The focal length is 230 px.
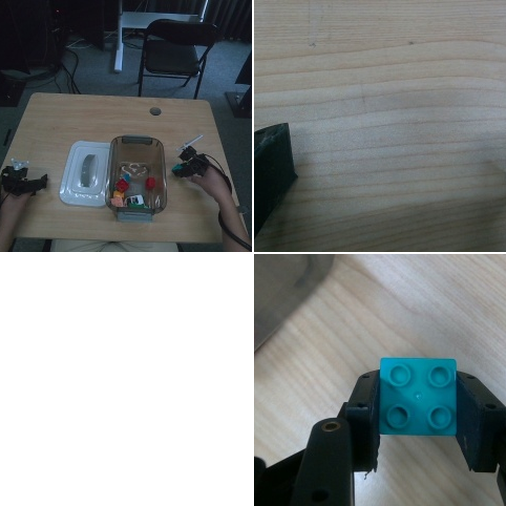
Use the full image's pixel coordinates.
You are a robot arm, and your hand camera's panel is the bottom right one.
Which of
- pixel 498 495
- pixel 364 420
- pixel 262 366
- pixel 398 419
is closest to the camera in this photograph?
pixel 364 420

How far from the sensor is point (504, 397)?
0.404 feet

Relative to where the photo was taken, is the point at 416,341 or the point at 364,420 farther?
the point at 416,341

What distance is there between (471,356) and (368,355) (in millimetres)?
60

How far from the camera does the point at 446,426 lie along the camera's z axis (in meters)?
0.092

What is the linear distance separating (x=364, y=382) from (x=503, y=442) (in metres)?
0.053

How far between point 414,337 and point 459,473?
0.080 metres

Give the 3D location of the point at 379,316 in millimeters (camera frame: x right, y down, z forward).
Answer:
(0, -38, 135)

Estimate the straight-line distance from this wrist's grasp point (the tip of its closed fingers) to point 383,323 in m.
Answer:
0.047

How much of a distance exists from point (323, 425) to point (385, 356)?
70 millimetres

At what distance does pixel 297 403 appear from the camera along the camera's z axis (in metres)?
0.135

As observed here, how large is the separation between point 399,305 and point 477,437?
9.0 cm

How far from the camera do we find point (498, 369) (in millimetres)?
125

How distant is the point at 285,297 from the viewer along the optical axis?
0.142 meters

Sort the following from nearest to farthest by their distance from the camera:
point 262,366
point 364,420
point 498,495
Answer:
point 364,420, point 498,495, point 262,366

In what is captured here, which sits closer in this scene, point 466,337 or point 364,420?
point 364,420

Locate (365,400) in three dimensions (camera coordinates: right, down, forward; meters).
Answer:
(-0.005, 0.007, 0.076)

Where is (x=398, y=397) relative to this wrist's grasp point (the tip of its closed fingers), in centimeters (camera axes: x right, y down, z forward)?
(-0.8, 0.1, -1.6)

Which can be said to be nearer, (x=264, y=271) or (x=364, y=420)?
(x=364, y=420)

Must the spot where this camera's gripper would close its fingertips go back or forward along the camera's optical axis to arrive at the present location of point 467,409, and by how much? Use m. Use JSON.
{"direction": "back", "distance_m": 0.031}

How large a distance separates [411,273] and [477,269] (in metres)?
0.040

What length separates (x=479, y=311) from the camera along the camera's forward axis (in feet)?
0.424

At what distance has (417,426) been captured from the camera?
0.307 feet

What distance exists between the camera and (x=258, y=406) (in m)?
0.137

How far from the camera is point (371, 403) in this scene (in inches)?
3.02

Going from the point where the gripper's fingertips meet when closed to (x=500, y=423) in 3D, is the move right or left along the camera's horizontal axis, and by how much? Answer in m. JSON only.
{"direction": "right", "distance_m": 0.023}

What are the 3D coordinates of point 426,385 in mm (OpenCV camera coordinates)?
(20, 2, 94)
